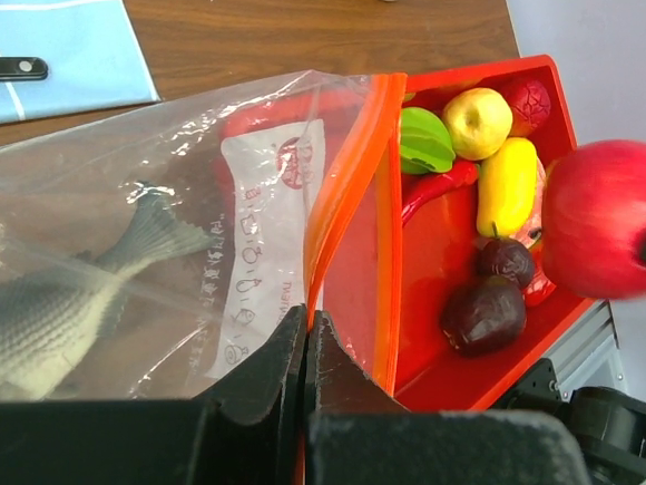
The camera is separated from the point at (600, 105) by 0.596 metres.
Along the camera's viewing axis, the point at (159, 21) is 0.329 metres out.
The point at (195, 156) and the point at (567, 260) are 0.244 metres apart.
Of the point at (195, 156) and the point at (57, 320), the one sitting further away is the point at (195, 156).
